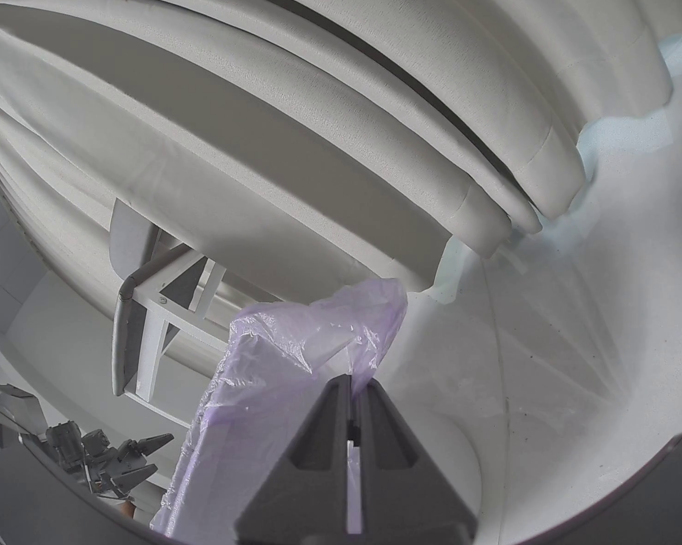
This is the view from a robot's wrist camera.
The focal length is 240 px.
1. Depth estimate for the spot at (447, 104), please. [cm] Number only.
15.5
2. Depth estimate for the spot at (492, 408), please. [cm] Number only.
20.2
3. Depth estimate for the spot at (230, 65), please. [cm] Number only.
16.3
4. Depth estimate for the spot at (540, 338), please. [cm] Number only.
19.5
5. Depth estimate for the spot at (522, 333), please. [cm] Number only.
21.4
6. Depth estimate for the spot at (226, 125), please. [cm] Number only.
24.8
